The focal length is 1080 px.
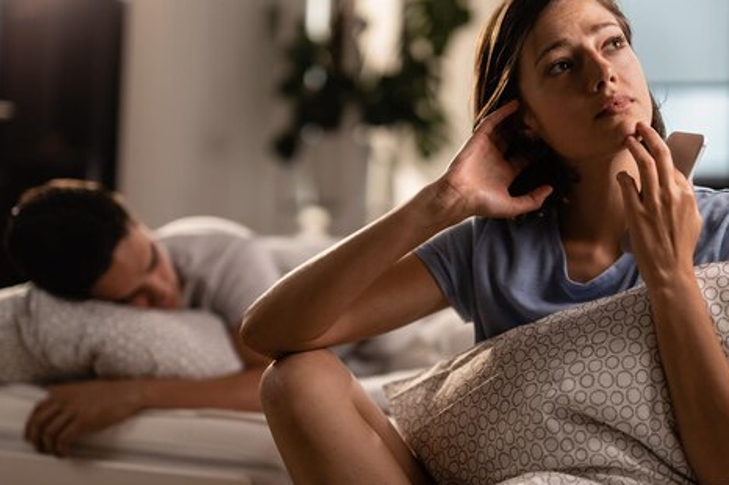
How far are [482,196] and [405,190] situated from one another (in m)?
4.35

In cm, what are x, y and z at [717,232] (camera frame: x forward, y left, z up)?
(126, -41, 1)

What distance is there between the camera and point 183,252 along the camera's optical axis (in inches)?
83.7

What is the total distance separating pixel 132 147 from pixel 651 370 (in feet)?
10.3

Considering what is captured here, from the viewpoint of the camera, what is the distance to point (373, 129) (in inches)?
188

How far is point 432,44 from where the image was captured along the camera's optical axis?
483 cm

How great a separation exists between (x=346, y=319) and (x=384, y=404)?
0.49 metres

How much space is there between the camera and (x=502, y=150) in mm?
1401

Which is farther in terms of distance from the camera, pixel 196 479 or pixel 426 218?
pixel 196 479

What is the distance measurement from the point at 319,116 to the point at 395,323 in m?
3.40

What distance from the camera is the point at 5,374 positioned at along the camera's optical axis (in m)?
1.92

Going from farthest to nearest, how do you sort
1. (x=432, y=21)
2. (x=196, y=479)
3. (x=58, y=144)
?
(x=432, y=21)
(x=58, y=144)
(x=196, y=479)

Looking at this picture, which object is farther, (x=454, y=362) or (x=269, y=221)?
(x=269, y=221)

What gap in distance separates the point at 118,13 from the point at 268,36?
117cm

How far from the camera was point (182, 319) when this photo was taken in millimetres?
1927

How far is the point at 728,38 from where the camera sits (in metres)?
5.34

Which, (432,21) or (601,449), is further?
(432,21)

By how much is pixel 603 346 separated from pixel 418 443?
0.92 feet

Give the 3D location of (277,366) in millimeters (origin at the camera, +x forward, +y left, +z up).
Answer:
(1292, 103, -148)

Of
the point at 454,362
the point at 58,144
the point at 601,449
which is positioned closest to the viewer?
the point at 601,449

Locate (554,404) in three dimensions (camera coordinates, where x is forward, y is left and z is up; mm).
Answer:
(1195, -210, -179)

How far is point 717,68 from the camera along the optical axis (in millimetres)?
5331

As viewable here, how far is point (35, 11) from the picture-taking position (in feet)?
11.0
